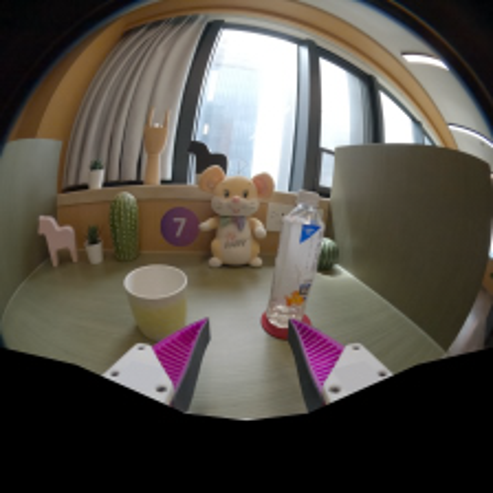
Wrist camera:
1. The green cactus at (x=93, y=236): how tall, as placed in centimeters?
9.4 centimeters
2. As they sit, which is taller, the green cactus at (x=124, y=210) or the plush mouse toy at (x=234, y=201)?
the plush mouse toy
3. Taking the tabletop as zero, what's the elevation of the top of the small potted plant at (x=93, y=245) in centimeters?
9.3 centimeters
